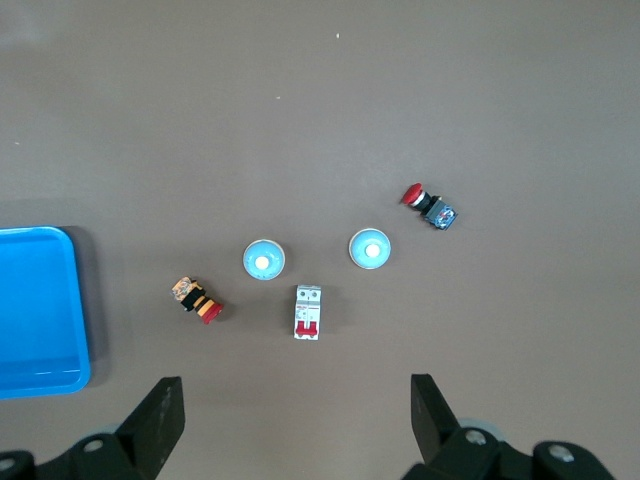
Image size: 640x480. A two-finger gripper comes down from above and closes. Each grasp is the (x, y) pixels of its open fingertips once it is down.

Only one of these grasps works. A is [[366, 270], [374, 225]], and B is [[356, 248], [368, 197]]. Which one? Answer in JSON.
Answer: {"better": "A", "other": "finger_hits_object"}

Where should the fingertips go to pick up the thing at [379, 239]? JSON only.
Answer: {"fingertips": [[350, 266], [387, 228]]}

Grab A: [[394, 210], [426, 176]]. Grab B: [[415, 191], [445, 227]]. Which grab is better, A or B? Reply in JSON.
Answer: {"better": "A", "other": "finger_hits_object"}

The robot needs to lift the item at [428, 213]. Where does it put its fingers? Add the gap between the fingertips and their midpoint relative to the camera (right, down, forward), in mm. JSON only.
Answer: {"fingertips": [[416, 221], [439, 192]], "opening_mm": 56, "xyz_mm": [163, -54, 598]}

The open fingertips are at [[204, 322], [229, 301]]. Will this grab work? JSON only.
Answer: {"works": true}

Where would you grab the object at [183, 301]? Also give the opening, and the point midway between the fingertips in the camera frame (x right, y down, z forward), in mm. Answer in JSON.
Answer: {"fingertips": [[201, 274], [202, 323]], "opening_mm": 79, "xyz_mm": [-189, 90, 608]}

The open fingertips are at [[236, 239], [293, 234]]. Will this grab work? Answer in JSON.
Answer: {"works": false, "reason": "slips"}

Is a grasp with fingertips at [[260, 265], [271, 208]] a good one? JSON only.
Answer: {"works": false, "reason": "finger_hits_object"}

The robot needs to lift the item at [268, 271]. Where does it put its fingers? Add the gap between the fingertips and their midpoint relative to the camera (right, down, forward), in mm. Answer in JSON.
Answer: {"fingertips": [[245, 241], [286, 274]], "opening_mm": 82, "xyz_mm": [-87, 25, 600]}

